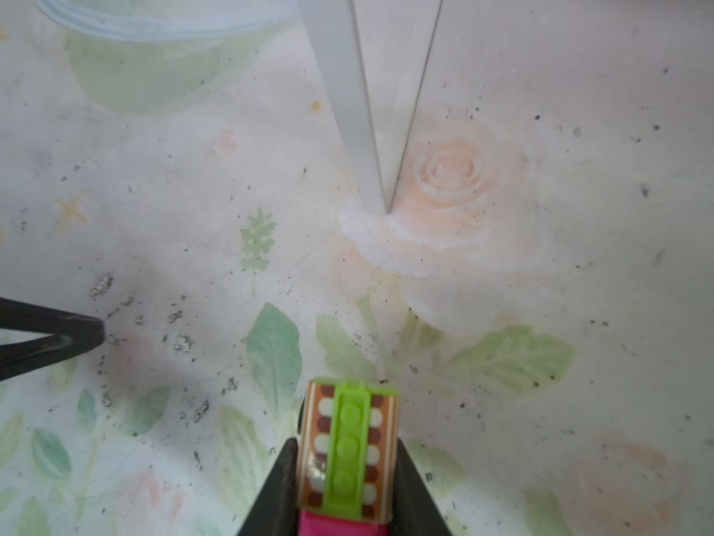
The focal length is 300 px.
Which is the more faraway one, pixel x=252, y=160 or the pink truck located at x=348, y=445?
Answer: Pixel x=252, y=160
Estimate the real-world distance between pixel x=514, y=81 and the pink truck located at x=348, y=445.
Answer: About 0.185 meters
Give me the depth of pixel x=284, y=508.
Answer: About 0.061 meters
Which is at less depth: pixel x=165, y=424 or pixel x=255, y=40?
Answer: Pixel x=165, y=424
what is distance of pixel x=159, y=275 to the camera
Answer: About 0.176 meters
